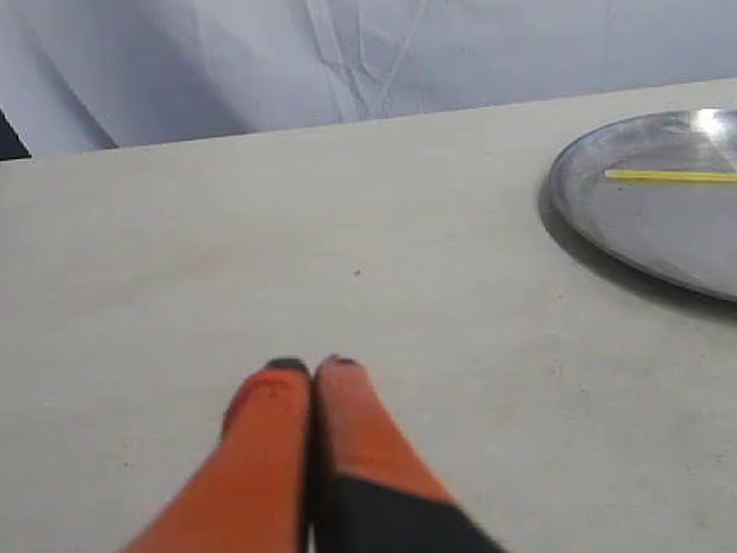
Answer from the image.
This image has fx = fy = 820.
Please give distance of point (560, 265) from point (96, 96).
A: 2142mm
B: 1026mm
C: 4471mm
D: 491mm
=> D
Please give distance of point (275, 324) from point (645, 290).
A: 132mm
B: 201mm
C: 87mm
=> B
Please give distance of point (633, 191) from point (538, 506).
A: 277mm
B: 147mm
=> A
